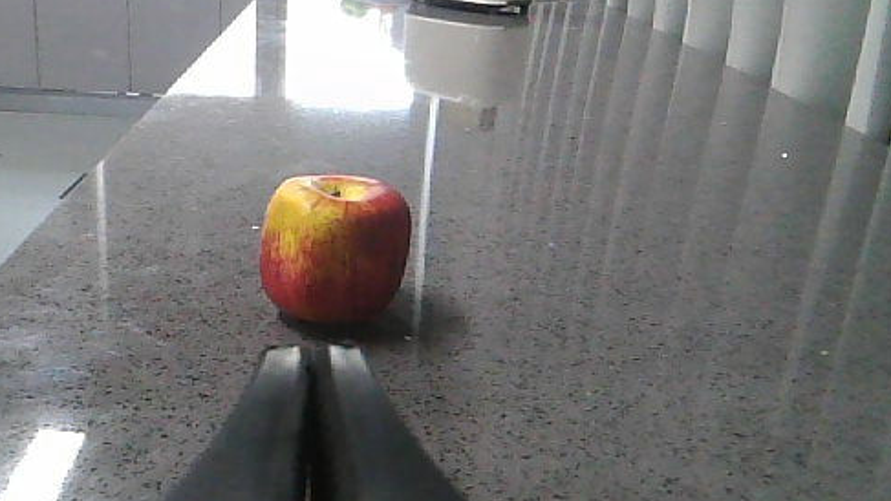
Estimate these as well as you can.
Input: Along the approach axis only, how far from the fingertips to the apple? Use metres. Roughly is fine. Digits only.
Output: 0.27
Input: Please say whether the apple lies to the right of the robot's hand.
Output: yes
